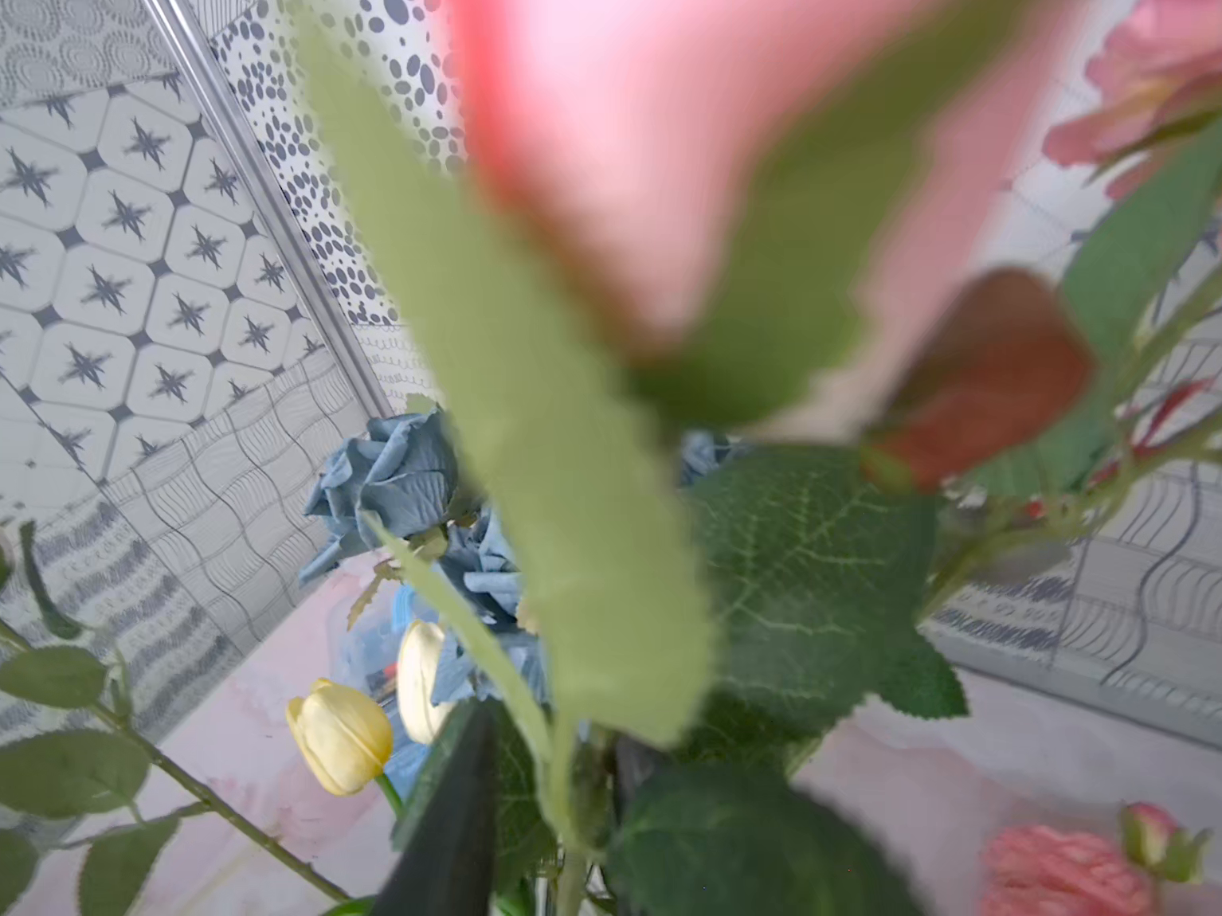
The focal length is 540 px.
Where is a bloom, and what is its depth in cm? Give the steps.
Location: (343, 734)
Opposite edges: (310, 690), (373, 777)
Size in pixels = sqrt((373 - 310)^2 + (777 - 690)^2) = 107 px
Physical size ≈ 4.2 cm
Depth = focal length * physical size / size in pixels = 540 * 4.2 / 107 = 21.2 cm
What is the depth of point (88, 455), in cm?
58.8
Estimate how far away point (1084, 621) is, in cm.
39.0
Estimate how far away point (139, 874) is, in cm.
21.2
